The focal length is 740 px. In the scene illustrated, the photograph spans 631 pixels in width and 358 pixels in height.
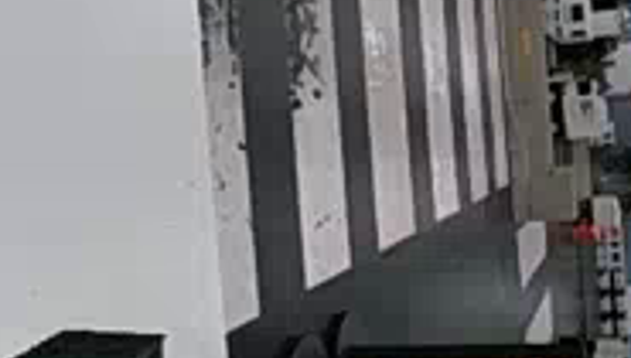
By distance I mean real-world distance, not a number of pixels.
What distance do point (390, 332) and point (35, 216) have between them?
9.786 ft

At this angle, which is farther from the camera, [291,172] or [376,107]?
[376,107]

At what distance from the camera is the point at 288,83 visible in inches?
100.07

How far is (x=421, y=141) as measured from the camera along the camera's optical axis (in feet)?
12.853

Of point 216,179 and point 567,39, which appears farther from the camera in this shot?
point 567,39

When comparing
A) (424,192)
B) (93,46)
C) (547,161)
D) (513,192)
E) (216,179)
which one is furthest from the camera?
(547,161)

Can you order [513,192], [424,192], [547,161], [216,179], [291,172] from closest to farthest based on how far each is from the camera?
[216,179] → [291,172] → [424,192] → [513,192] → [547,161]

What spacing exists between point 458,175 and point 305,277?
2.326 meters

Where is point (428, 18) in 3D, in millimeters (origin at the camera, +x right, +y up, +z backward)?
(652, 926, -4188)

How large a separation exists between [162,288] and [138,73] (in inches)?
6.72

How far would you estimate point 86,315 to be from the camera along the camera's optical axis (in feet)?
1.784

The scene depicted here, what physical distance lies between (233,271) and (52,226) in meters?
1.676

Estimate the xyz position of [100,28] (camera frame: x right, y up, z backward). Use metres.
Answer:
(-0.154, 0.111, -0.566)

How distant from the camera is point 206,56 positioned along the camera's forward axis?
2.102 meters

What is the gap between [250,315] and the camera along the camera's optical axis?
2262 mm

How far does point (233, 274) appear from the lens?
2.179m

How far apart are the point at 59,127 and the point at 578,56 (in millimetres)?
9841

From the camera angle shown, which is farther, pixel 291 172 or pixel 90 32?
pixel 291 172

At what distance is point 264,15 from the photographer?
2.410m

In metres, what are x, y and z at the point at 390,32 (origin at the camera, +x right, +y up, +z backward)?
(0.370, 0.716, -3.569)

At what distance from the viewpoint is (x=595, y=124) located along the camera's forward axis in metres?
8.861

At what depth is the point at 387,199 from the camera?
3.416 m

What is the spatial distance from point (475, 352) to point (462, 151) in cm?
233.1
